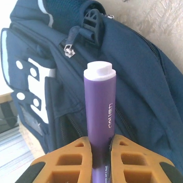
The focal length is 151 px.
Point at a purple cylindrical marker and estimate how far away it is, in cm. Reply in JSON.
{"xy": [99, 102], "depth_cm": 7.1}
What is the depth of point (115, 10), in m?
0.209
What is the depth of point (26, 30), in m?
0.225
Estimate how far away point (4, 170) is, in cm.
68.1
